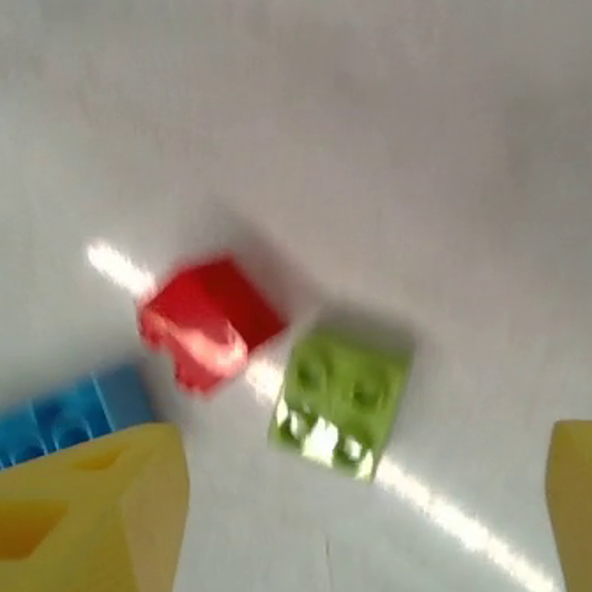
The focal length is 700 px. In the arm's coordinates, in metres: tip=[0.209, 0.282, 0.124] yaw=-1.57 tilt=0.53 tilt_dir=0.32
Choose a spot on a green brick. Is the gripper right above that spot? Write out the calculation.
Green brick: pixel (341, 398)
Going straight down, the gripper lands at: (432, 333)
Offset right in the picture ≈ -0.024 m
Offset up in the picture ≈ -0.015 m
Picture right, in the arm's axes = (cos(yaw), sin(yaw)) = (cos(-1.57), sin(-1.57)) = (0.001, -1.000)
Picture up, in the arm's axes = (-sin(yaw), cos(yaw)) = (1.000, 0.001)
Move = offset right × picture right + offset up × picture up = -0.024 × (0.001, -1.000) + (-0.015) × (1.000, 0.001) = (-0.015, 0.024) m
New position = tip + move = (0.209, 0.282) + (-0.015, 0.024) = (0.194, 0.306) m
Length of the move = √((-0.015)² + 0.024²) = 0.028 m
Lined up (within 0.02 m)? 0.028 ≥ 0.02, so no
